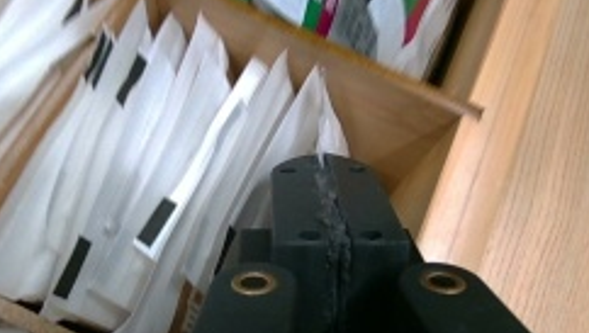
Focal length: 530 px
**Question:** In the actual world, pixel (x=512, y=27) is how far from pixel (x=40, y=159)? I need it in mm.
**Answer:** 98

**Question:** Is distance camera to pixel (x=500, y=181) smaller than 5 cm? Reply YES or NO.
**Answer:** NO

